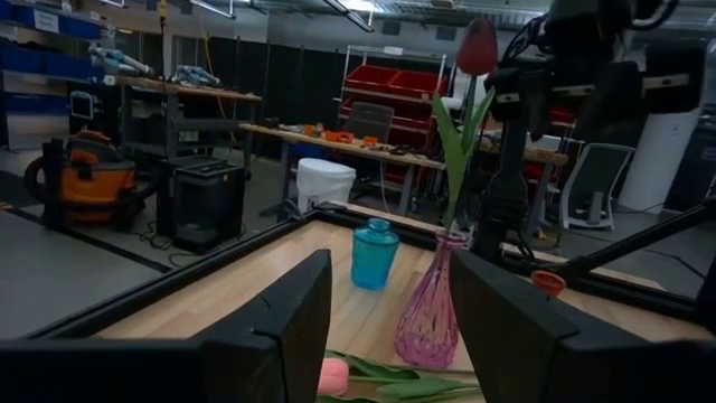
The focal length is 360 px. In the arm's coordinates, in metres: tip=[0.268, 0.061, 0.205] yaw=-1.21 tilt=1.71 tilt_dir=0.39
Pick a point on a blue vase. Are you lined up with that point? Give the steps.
Blue vase: at (375, 254)
Going straight down, the gripper lands: below the picture
Offset right in the picture ≈ 0.035 m
Offset up in the picture ≈ 0.393 m
Picture right, in the arm's axes = (cos(yaw), sin(yaw)) = (cos(-1.21), sin(-1.21)) = (0.353, -0.936)
Picture up, in the arm's axes = (-sin(yaw), cos(yaw)) = (0.936, 0.353)
Move = offset right × picture right + offset up × picture up = 0.035 × (0.353, -0.936) + 0.393 × (0.936, 0.353) = (0.380, 0.106) m
Goal = tip + move = (0.268, 0.061) + (0.380, 0.106) = (0.648, 0.167) m
Distance to move = √(0.380² + 0.106²) = 0.395 m
Lined up (within 0.02 m)? 0.395 ≥ 0.02, so no
